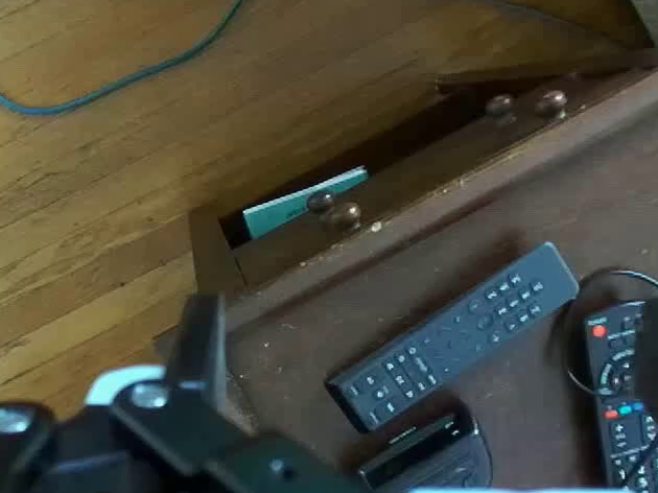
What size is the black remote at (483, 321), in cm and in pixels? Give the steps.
Actual size ≈ 17.9 cm
Edge pixels: (343, 410), (568, 268)
Size in pixels = sqrt((568 - 343)^2 + (410 - 268)^2) = 266 px
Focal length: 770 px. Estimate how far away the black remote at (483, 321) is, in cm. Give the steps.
Distance from the camera = focal length * actual size / size in pixels = 770 * 17.9 / 266 = 51.8 cm
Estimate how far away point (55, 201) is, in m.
1.151
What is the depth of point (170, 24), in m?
1.125
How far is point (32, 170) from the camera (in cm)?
114.0
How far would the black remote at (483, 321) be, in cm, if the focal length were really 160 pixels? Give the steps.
Distance from the camera = focal length * actual size / size in pixels = 160 * 17.9 / 266 = 10.8 cm
